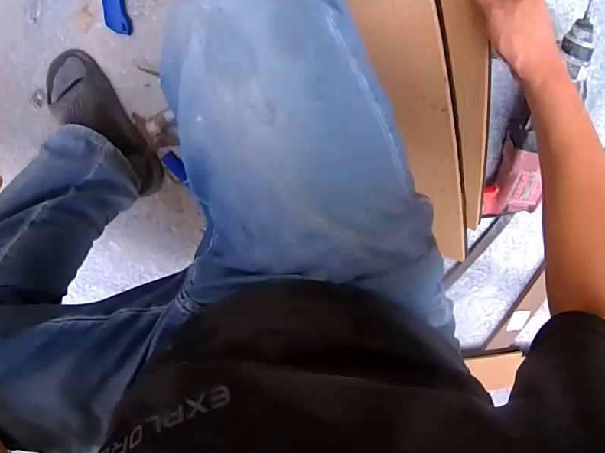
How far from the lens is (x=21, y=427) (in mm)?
356

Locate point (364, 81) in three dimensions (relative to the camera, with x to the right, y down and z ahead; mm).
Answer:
(53, -121, 384)

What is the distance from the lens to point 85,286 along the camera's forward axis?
0.93 metres

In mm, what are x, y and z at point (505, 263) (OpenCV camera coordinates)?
(413, 82, 902)

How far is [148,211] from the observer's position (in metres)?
0.82

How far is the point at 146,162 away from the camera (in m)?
0.71

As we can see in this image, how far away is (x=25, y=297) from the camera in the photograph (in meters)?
0.44

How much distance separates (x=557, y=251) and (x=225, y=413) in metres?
0.31

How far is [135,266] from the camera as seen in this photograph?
35.33 inches

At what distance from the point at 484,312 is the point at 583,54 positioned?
614mm

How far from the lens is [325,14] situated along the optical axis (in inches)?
14.56

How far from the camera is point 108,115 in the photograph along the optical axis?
0.65m

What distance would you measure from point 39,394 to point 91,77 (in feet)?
1.50

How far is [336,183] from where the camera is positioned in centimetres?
37.3

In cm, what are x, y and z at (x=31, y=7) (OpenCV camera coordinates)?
(-41.4, -33.0, 58.2)

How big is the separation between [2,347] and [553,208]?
515mm
